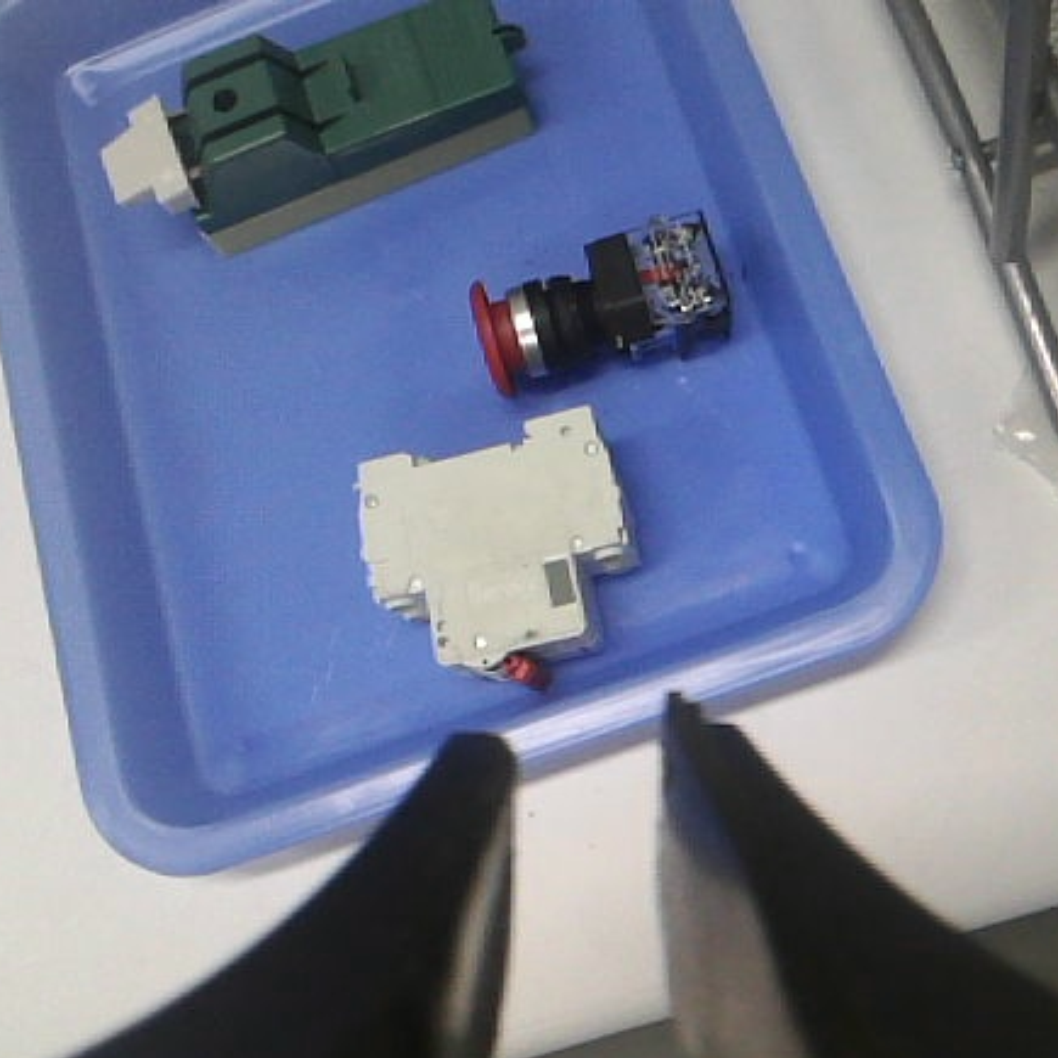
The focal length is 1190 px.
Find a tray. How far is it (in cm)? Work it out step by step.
Location: (203, 400)
Edge pixels: (19, 450), (849, 295)
Size in the image = sqrt((849 - 19)**2 + (450 - 295)**2) = 844 px
Real size ~ 27.1 cm
Depth = focal length * real size / size in the image = 1190 * 27.1 / 844 = 38.2 cm
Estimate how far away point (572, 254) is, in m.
0.406
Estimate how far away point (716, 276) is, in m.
0.363
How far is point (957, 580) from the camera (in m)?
0.359
